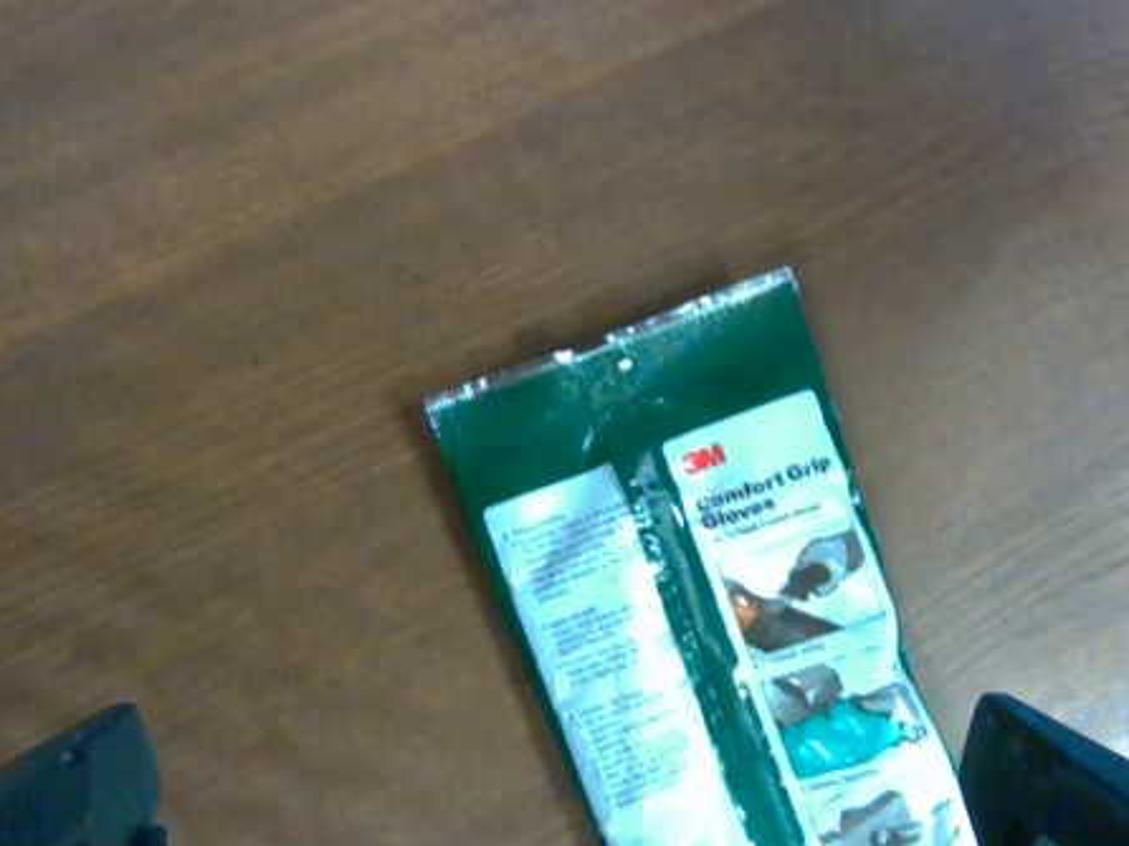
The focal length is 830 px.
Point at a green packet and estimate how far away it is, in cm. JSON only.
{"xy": [649, 459], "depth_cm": 30.4}
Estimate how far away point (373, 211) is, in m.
0.314
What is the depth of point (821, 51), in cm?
33.0
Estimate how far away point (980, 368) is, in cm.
33.1
